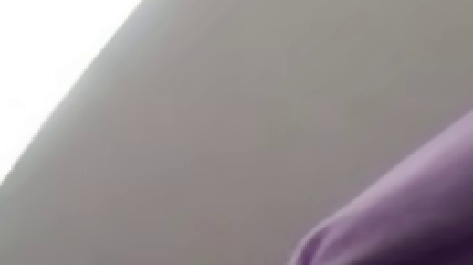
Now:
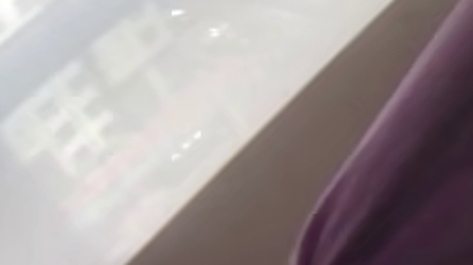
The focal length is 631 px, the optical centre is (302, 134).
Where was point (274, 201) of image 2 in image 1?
out of view
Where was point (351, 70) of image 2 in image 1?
out of view
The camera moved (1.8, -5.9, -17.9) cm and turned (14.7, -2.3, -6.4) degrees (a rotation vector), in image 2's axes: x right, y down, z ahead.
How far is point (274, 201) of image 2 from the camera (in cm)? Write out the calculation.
Same point in image 1: out of view, so can't triangulate
Depth ≈ 65.5 cm
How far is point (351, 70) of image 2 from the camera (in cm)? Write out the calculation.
Same point in image 1: out of view, so can't triangulate
Depth ≈ 77.9 cm
